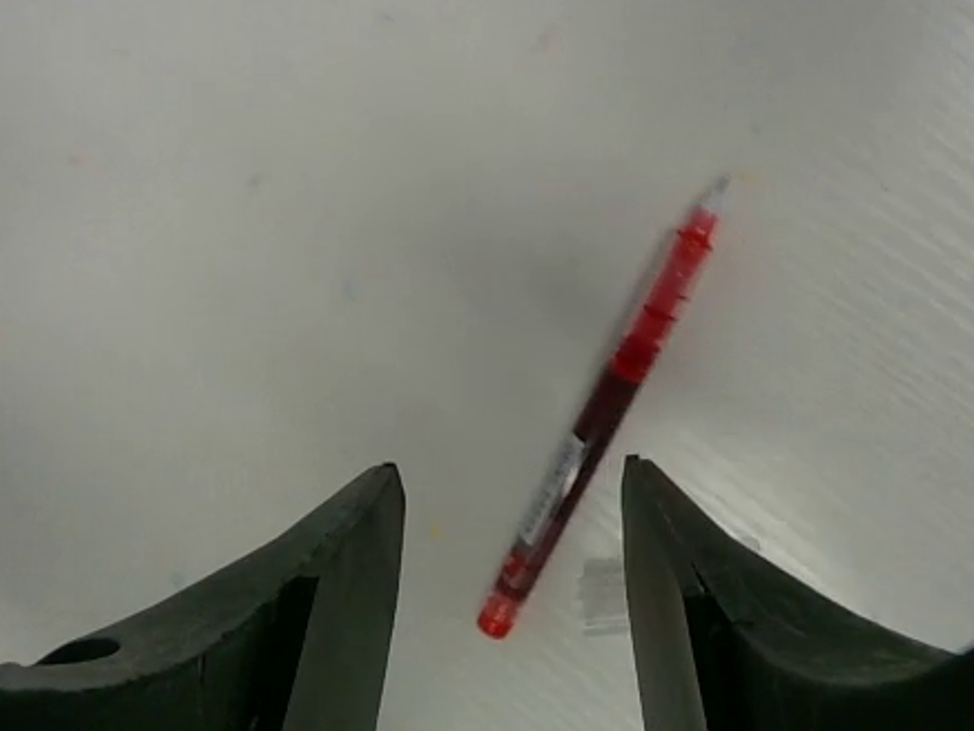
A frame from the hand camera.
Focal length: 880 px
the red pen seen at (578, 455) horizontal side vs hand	Right.
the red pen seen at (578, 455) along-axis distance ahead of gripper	3 cm.
